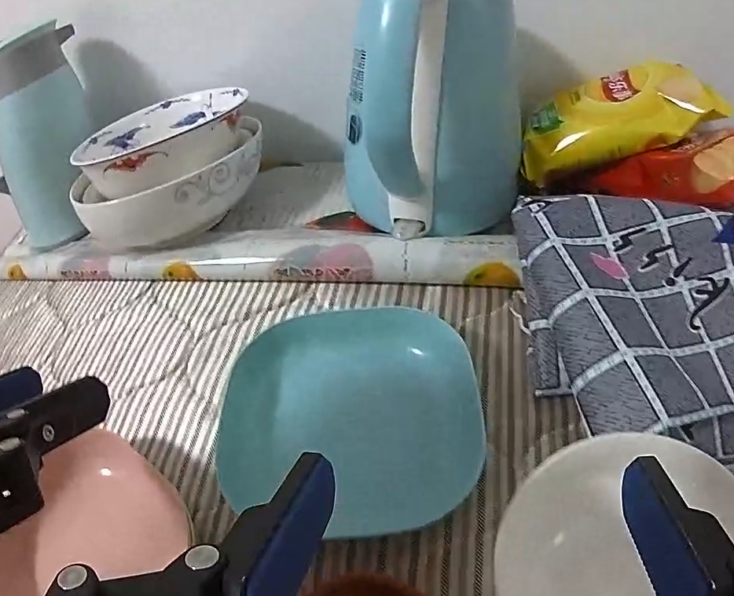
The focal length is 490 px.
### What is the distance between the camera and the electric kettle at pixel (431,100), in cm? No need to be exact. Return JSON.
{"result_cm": 30}

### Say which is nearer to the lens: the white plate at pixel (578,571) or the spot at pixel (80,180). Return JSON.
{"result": "white plate at pixel (578,571)"}

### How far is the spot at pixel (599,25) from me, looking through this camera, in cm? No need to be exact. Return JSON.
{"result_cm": 36}

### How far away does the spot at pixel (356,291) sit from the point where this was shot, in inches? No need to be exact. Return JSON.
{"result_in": 14}

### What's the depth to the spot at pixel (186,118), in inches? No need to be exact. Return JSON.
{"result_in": 19}

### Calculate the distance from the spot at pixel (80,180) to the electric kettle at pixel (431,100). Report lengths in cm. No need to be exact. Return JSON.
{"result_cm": 35}

